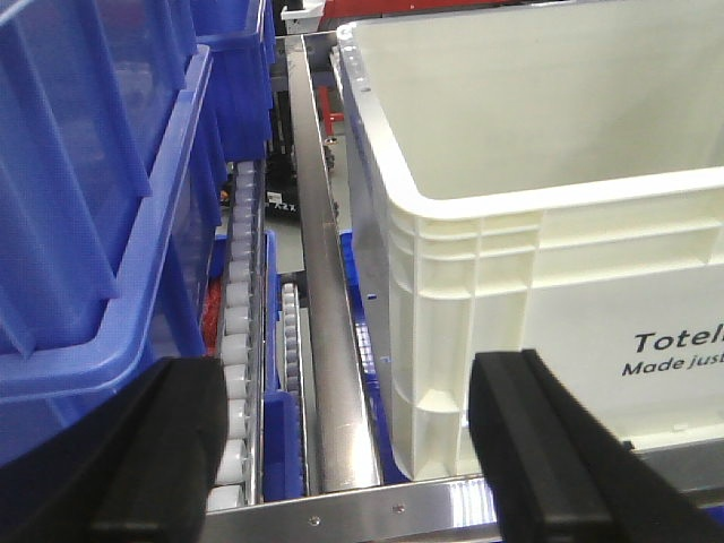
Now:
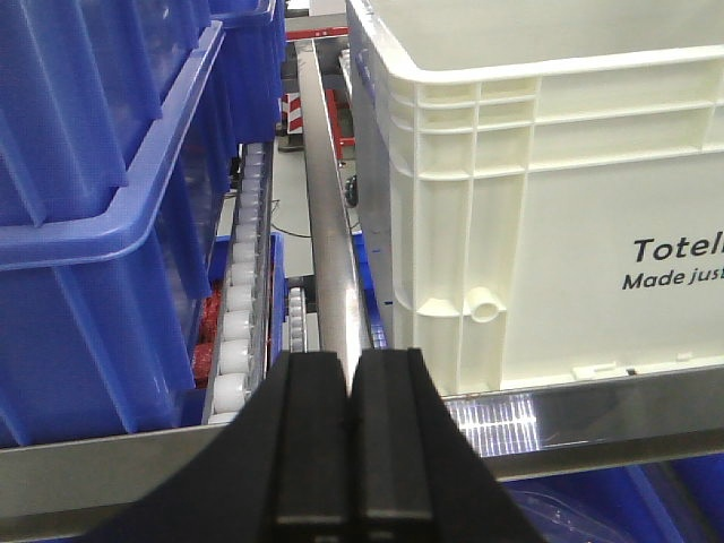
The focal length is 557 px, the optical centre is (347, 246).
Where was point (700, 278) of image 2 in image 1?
[699, 363]
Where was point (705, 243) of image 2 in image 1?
[706, 334]
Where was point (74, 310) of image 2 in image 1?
hidden
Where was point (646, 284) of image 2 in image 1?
[645, 370]
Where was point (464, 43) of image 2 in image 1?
[460, 81]
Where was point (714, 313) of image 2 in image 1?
[712, 392]
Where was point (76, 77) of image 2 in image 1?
[60, 207]
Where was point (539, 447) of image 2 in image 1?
hidden
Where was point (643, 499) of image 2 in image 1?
hidden
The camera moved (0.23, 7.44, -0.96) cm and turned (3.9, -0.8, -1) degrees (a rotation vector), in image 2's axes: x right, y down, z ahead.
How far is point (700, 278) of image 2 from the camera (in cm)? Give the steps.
Match in image 1: (699, 363)
Lens distortion: small
With the camera's turn undone = (699, 363) rotated by (-3.9, 0.8, 1) degrees = (714, 411)
Parallax in y = 411 - 278 = 133 px
Pixels from centre = 411 - 246 = 165 px
Depth = (focal length * move down - pixels from centre * move ahead) / parallax = (557 * 7.44 - 165 * (-0.96)) / 133 = (4144.08 - (-158.4)) / 133 = 4302.48 / 133 = 32.3 cm
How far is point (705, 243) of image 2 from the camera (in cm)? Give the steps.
Match in image 1: (706, 334)
Lens distortion: small
With the camera's turn undone = (706, 334) rotated by (-3.9, 0.8, 1) degrees = (720, 381)
Parallax in y = 381 - 243 = 138 px
Pixels from centre = 381 - 246 = 135 px
Depth = (focal length * move down - pixels from centre * move ahead) / parallax = (557 * 7.44 - 135 * (-0.96)) / 138 = (4144.08 - (-129.6)) / 138 = 4273.68 / 138 = 31.0 cm
